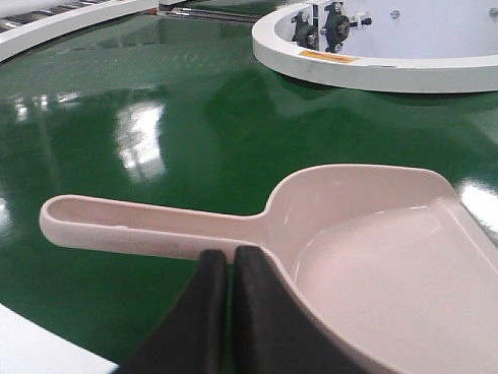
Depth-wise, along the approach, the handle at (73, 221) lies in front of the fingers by 14.2 centimetres.
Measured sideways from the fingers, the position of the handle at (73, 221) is 8.3 centimetres to the left.
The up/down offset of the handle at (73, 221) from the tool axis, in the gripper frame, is 6.3 centimetres down.
